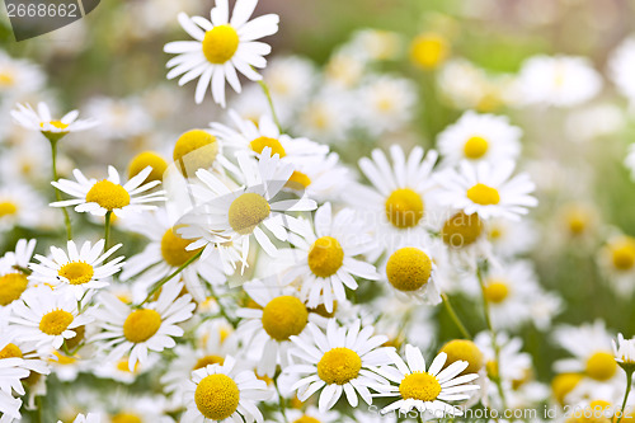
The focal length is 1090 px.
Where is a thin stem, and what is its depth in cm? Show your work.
Pixel: (57, 191)
Edge pixels: (50, 139), (69, 240)
Span in pixels = √((69 − 50)² + (240 − 139)²) = 103 px
Real span ≈ 2.0 cm
Distance from the camera = focal length × real span / span in pixels = 1090 × 2.0 / 103 = 21.2 cm
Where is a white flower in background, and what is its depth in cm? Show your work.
Pixel: (109, 193)
Edge pixels: (51, 183), (163, 193)
Span in pixels = √((163 − 51)² + (193 − 183)²) = 112 px
Real span ≈ 2.0 cm
Distance from the camera = focal length × real span / span in pixels = 1090 × 2.0 / 112 = 19.5 cm
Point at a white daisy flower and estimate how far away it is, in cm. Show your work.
Pixel: (243, 206)
Edge pixels: (180, 235), (292, 172)
Span in pixels = √((292 − 180)² + (235 − 172)²) = 129 px
Real span ≈ 2.3 cm
Distance from the camera = focal length × real span / span in pixels = 1090 × 2.3 / 129 = 19.4 cm
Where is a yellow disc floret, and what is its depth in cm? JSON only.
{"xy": [285, 318], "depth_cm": 19.6}
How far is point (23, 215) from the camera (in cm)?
27.1
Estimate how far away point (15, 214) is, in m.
0.272
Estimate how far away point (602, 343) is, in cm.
24.8
